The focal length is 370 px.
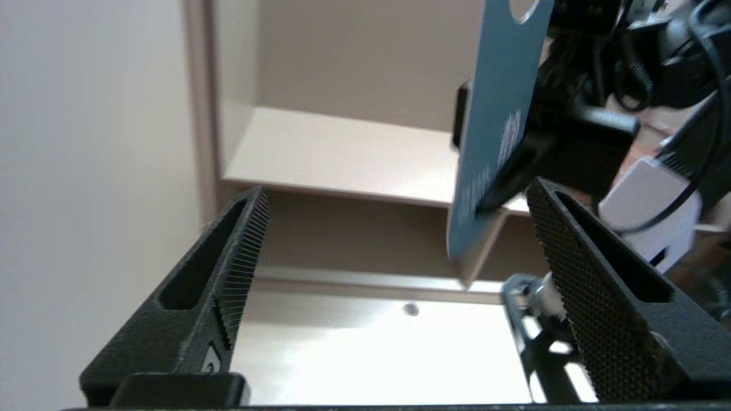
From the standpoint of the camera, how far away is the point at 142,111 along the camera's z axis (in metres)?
0.50

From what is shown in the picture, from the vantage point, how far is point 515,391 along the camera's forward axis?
1.04m

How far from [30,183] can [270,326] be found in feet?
2.76

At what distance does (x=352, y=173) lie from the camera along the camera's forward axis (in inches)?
41.52

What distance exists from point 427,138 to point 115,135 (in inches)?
41.42

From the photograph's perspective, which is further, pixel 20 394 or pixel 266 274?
pixel 266 274

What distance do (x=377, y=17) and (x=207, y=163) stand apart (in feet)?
2.38

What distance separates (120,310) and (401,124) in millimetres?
1106

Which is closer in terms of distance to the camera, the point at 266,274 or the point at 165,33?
the point at 165,33

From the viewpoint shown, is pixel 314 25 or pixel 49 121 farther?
pixel 314 25

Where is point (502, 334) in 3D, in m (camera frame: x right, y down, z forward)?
(0.435, 0.392, 1.185)

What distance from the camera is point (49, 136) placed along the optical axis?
32.3cm

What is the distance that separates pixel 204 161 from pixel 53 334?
521mm

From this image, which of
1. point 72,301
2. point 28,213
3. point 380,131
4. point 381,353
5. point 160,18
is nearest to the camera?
point 28,213

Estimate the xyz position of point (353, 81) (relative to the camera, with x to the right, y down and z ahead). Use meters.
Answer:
(-0.042, -0.446, 1.283)

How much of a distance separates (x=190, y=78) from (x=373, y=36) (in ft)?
2.28

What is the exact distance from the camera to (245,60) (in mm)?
1053

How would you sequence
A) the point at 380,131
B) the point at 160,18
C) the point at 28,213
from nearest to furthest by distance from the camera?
the point at 28,213
the point at 160,18
the point at 380,131

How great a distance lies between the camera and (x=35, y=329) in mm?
321

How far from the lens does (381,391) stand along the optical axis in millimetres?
974

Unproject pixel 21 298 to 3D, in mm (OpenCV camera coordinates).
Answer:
(-280, 71, 303)

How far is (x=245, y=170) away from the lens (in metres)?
0.96

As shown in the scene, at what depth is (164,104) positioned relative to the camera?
0.58 m
